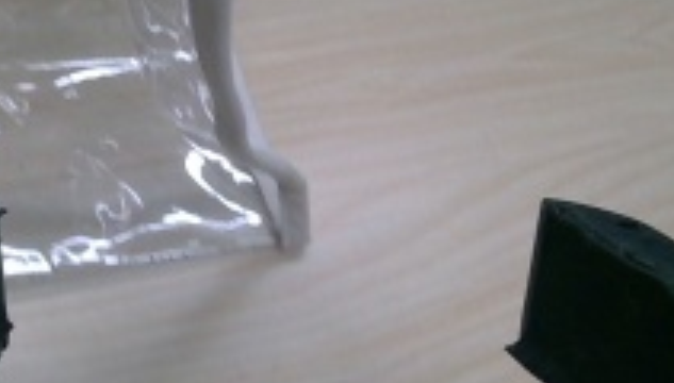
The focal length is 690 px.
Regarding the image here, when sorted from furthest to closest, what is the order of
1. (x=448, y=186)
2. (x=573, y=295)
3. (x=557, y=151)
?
(x=557, y=151)
(x=448, y=186)
(x=573, y=295)

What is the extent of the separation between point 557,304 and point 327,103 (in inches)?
8.34

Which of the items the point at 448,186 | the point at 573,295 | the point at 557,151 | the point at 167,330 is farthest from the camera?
the point at 557,151

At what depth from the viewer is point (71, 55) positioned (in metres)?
0.273

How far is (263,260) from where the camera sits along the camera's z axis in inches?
9.81

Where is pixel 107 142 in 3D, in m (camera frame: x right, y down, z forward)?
(-0.088, -0.019, 0.254)

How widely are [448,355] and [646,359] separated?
17.4cm

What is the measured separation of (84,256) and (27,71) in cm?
8.8

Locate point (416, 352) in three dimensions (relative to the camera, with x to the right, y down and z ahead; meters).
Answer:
(0.026, 0.056, 0.250)

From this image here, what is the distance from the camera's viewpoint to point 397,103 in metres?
0.313

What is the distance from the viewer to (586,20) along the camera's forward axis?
387 millimetres

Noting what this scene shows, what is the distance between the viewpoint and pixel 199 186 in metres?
0.256

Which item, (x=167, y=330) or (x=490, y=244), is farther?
(x=490, y=244)

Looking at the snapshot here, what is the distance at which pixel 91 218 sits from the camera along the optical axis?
235 millimetres

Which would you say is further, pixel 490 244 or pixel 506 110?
pixel 506 110

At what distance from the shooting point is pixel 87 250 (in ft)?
0.749

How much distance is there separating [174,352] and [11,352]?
52 mm

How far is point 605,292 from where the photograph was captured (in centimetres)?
9.0

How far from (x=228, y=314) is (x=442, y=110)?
141mm

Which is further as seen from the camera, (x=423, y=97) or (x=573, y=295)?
(x=423, y=97)

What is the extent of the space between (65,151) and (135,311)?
6.9 centimetres

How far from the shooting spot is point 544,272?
0.100 metres

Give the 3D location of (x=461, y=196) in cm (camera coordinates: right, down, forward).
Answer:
(4.8, 0.2, 29.5)
